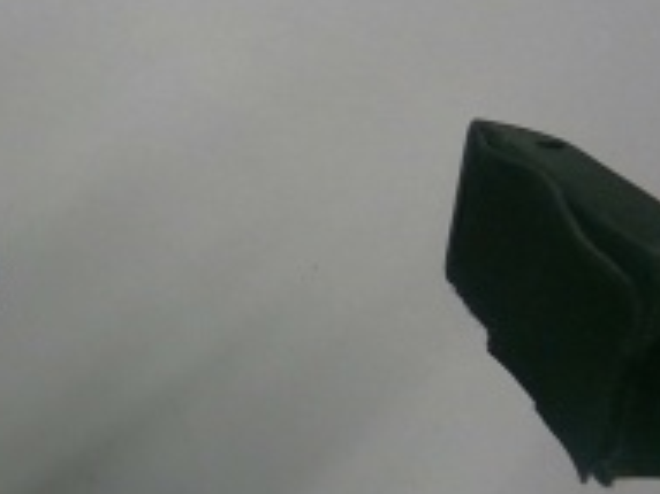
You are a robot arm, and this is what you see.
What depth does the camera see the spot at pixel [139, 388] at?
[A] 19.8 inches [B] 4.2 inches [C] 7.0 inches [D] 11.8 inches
[C]
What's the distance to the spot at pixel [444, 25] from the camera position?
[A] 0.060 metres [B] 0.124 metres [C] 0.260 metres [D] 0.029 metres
[C]
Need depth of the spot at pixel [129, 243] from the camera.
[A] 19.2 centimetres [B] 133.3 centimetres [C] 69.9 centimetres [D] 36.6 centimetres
[A]
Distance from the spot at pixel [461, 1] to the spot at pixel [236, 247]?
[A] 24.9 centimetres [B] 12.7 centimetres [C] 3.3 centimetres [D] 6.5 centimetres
[B]
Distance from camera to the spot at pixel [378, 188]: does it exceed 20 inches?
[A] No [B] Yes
[A]
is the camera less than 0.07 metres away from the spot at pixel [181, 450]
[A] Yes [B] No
[B]
